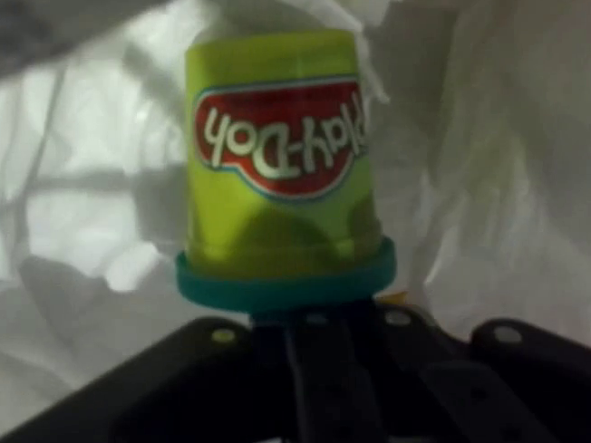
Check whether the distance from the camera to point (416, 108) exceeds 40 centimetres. nope
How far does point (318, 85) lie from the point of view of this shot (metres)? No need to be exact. 0.14 metres
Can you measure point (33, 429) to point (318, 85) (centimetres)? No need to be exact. 8 centimetres
